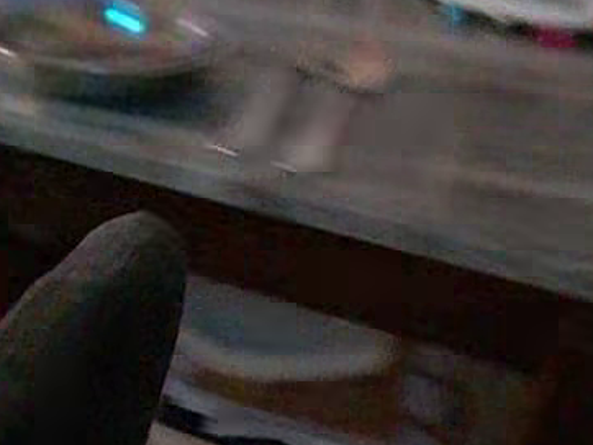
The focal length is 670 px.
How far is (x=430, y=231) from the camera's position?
1.024 feet

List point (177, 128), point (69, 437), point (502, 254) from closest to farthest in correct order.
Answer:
1. point (69, 437)
2. point (502, 254)
3. point (177, 128)

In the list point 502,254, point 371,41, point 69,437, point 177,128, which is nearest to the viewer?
point 69,437

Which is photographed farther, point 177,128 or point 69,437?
point 177,128

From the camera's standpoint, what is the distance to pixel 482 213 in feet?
1.063

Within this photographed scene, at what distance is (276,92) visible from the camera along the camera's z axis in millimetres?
429

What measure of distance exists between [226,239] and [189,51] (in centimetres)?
14.6

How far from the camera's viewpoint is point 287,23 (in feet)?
1.847

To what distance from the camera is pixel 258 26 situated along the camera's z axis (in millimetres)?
547

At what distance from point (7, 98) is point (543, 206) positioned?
0.307 meters

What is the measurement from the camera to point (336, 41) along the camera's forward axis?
1.753 feet

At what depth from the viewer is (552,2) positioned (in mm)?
611

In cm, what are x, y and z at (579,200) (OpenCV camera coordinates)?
(15.3, -1.2, 34.4)

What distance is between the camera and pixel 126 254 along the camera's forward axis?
8.5cm

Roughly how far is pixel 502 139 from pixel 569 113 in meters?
0.085

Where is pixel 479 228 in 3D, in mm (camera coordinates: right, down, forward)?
(89, 3, 313)

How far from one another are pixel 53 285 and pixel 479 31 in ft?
1.954

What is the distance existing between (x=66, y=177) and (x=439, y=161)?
0.206 meters

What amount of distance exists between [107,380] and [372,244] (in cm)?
25.3

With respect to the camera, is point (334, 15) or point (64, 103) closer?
point (64, 103)

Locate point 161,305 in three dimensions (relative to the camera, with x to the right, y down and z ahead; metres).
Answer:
(-0.018, 0.011, 0.089)

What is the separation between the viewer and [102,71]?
0.371 metres
